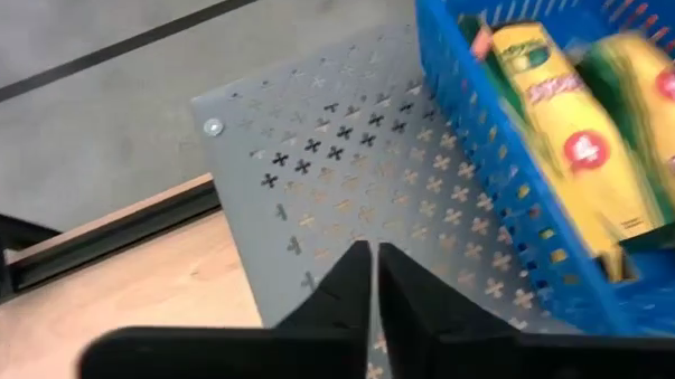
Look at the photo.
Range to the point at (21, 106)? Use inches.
approximately 50.4 in
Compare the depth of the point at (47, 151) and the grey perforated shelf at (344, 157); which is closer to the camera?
the grey perforated shelf at (344, 157)
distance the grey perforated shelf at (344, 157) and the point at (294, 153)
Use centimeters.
approximately 2.2 cm
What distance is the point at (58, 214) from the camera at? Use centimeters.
approximately 109.7 cm
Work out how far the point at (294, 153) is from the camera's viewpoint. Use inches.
approximately 6.5 in
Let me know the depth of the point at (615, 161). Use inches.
approximately 5.3 in
